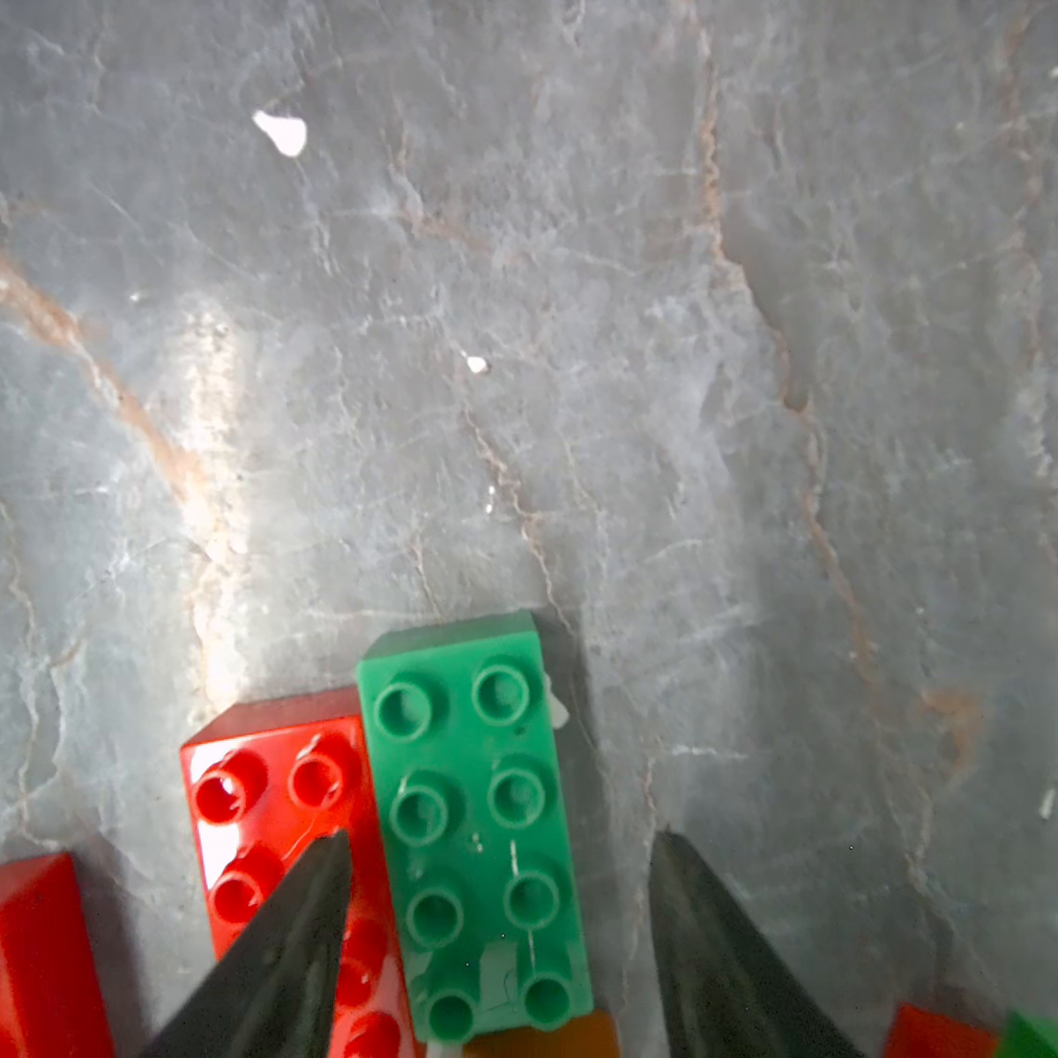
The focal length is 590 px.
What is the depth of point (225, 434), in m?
0.117
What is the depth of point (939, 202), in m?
0.117
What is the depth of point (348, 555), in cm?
11.8
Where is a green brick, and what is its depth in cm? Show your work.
Position in the image: (450, 685)
Opposite edges: (383, 843), (565, 816)
Span in the image = sqrt((565 - 383)^2 + (843 - 816)^2) = 184 px
Physical span ≈ 3.1 cm
Distance = focal length * physical span / span in the image = 590 * 3.1 / 184 = 9.9 cm
